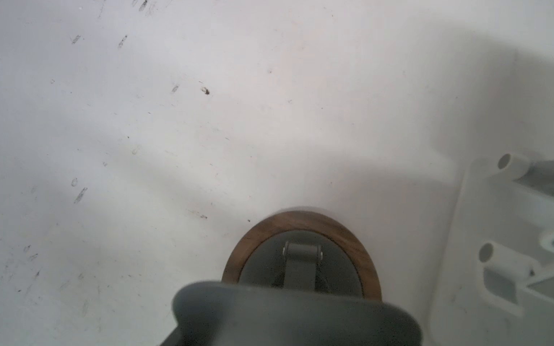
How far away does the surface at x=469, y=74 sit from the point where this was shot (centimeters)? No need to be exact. 17 centimeters.
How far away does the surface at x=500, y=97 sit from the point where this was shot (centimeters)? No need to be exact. 17 centimeters.
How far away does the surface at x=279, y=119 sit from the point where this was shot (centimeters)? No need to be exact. 18 centimeters.
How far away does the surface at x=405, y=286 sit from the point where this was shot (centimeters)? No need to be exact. 14 centimeters.
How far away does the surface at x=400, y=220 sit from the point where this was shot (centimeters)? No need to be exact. 15 centimeters.
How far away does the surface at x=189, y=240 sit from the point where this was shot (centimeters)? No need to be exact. 16 centimeters.
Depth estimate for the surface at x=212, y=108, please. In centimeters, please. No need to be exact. 18 centimeters.
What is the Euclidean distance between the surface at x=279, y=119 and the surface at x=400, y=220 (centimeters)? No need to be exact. 10 centimeters.
